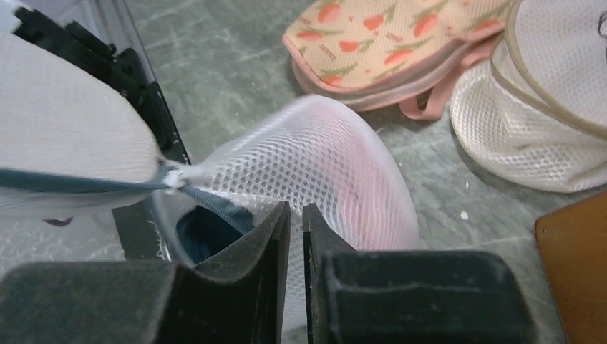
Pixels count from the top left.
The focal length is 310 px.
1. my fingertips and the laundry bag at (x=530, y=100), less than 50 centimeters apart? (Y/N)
Y
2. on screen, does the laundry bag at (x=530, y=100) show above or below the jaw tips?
above
